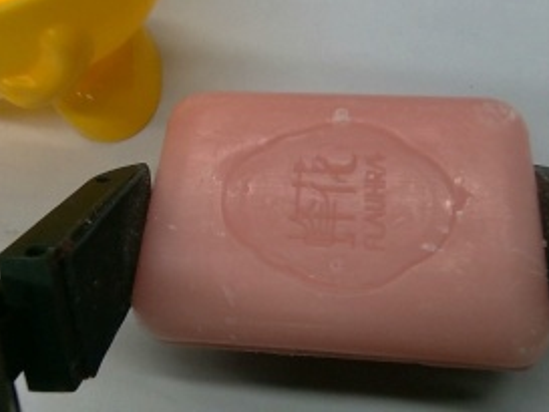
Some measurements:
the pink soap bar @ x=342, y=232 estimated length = 71mm
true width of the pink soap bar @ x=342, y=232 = 47mm
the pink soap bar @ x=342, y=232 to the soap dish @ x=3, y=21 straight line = 67mm
